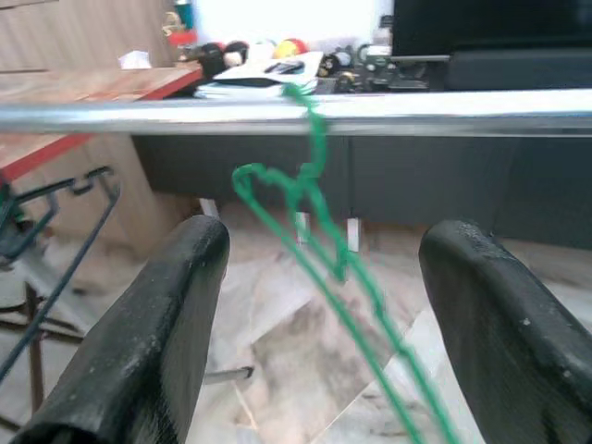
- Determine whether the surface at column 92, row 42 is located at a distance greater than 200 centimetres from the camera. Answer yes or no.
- No.
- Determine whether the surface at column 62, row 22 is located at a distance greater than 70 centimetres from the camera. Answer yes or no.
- Yes.
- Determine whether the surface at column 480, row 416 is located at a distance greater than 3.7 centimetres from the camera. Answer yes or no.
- Yes.
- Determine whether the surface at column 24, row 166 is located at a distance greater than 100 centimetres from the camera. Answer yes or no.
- No.
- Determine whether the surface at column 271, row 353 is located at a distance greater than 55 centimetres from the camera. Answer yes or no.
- Yes.
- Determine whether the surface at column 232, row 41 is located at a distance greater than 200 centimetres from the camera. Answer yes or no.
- No.
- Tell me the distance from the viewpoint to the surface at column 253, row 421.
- Looks like 84.2 centimetres.
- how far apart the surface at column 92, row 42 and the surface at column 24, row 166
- About 73.5 centimetres.
